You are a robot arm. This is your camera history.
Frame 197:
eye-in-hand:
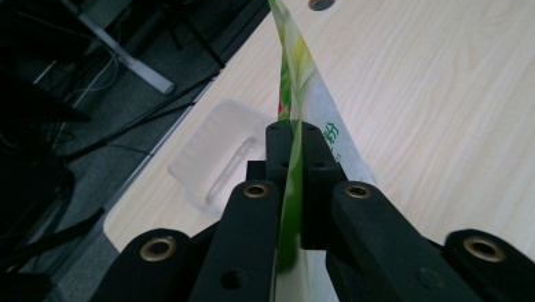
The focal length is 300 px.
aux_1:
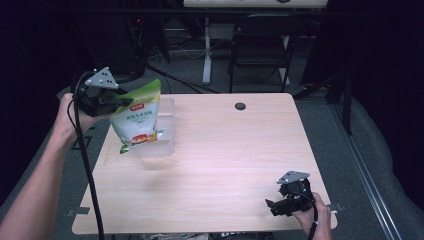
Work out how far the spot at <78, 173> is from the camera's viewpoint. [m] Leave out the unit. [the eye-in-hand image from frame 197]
1.44
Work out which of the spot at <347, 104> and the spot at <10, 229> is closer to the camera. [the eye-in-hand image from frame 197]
spot at <347, 104>
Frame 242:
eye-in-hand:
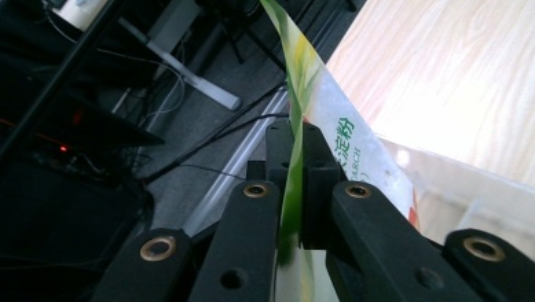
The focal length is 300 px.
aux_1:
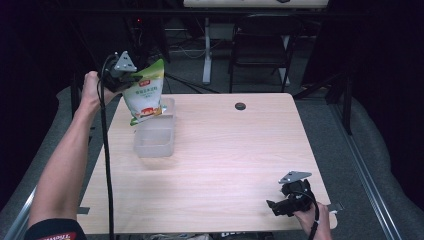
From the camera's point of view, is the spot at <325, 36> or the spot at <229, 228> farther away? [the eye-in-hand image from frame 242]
spot at <325, 36>
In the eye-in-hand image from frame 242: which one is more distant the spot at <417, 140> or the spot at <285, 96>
spot at <285, 96>
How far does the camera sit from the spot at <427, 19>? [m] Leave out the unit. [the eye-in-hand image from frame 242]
0.40
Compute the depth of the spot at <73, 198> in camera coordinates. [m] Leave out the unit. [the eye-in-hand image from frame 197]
1.39
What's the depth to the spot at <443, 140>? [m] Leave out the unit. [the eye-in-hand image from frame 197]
0.37
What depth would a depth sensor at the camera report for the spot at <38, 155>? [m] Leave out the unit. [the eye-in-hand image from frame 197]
1.46
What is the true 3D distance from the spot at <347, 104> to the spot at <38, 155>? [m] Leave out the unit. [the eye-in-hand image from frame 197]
1.61
